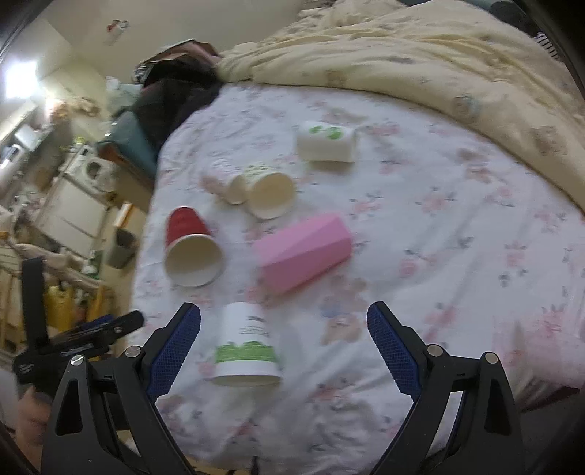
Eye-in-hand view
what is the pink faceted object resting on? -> It's on the white cloth with the floral print.
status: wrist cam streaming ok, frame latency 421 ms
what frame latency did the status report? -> The reported frame latency is 421 ms.
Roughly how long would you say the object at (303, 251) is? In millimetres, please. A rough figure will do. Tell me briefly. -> It's 100 mm long.
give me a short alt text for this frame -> Gripper view of small colourful cup-like objects on a floral cloth.
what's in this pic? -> A black gripper is over a white floral cloth with several small cup-like items in red, pink, cream, and white and green scattered on it.
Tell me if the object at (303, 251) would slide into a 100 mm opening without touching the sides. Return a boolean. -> true
